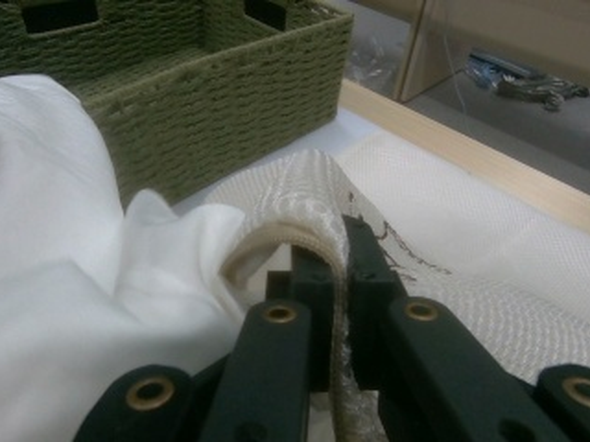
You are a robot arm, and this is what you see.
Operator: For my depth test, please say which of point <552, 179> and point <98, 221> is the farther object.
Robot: point <552, 179>
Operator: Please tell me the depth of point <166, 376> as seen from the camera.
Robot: roughly 6.0 cm
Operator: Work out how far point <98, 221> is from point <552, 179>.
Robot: roughly 48.0 cm
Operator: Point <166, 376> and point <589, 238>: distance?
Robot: roughly 41.1 cm
